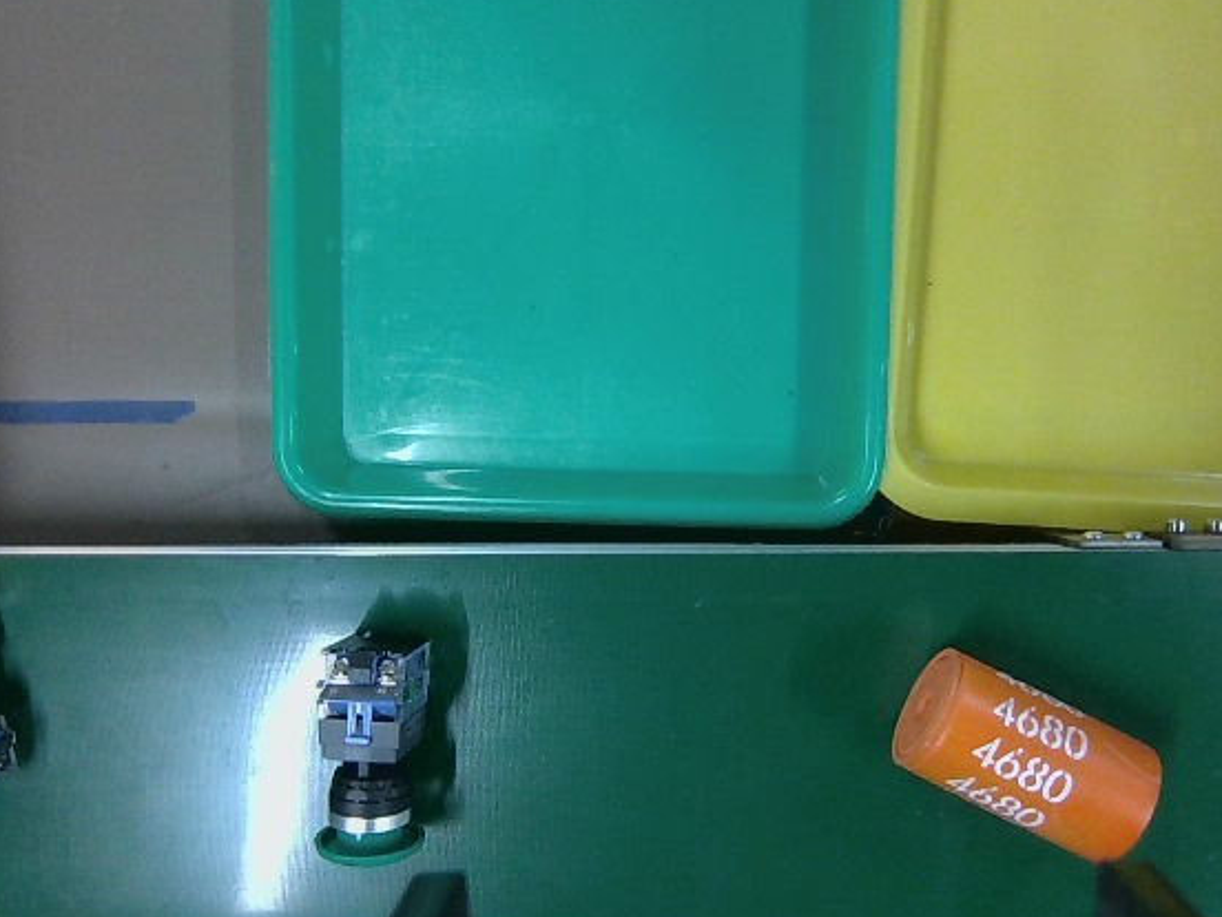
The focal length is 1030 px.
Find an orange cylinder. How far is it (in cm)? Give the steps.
Position in the image: (984, 734)
Edges: (907, 698), (1149, 819)
Apparent size = √((1149 - 907)² + (819 - 698)²) = 271 px
Actual size ≈ 9.0 cm
Distance = focal length · actual size / apparent size = 1030 · 9.0 / 271 = 34.2 cm
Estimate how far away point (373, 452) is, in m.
0.45
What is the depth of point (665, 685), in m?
0.39
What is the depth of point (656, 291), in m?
0.44
